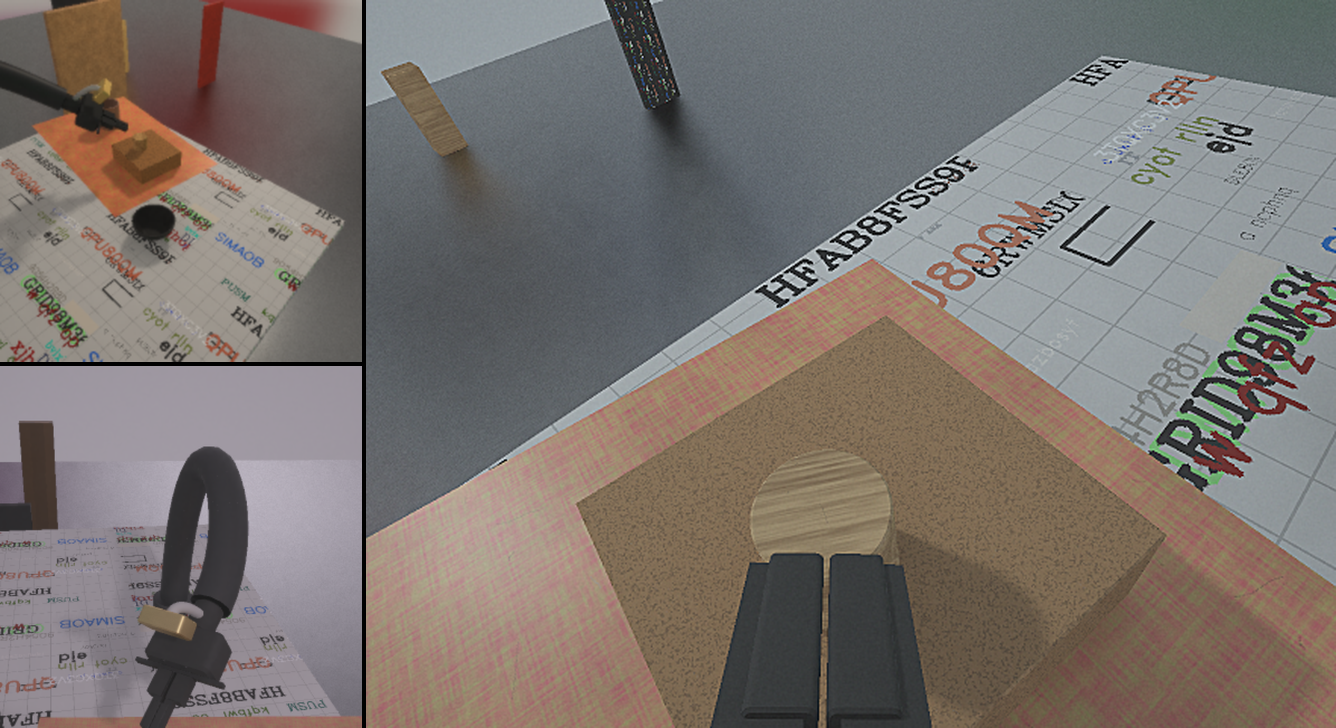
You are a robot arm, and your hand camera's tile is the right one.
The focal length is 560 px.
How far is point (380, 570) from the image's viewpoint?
10.45 inches

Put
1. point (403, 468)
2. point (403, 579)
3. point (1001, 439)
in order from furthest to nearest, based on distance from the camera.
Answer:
point (403, 468), point (403, 579), point (1001, 439)

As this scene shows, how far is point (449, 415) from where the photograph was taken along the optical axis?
1554 millimetres

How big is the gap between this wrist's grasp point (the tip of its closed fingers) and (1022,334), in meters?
0.242

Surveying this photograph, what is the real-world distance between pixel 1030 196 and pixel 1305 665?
31.7cm

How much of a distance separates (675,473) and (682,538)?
29 millimetres

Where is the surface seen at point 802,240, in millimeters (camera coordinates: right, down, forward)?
(-164, -423, 1933)

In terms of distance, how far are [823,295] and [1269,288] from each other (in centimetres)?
26.2

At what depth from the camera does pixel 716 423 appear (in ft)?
0.770

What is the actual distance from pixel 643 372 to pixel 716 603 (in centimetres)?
18.7

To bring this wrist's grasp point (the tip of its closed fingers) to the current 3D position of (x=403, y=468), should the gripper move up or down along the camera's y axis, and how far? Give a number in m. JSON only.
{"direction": "down", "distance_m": 0.223}

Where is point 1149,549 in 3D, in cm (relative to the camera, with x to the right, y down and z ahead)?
(9.6, 5.9, 18.0)

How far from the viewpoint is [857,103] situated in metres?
2.645

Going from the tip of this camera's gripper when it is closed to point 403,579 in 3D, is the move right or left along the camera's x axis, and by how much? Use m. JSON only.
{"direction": "left", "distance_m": 0.202}

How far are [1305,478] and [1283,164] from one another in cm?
27.7

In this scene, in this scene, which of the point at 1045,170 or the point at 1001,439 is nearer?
the point at 1001,439

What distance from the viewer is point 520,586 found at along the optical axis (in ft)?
0.827

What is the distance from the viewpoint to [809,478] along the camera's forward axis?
16.6 cm

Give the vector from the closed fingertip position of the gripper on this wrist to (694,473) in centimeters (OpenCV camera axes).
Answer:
(-5.6, 0.0, 10.8)

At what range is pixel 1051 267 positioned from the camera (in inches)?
14.18

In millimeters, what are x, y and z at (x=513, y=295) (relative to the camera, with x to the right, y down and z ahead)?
(-1138, -233, 1904)

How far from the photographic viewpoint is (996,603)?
174 millimetres

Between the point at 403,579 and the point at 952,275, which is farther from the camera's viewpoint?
the point at 952,275

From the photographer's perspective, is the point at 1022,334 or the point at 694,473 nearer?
the point at 694,473

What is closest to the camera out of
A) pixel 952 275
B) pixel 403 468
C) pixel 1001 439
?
pixel 1001 439

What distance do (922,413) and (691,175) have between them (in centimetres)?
236.5

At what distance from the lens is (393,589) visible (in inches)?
10.15
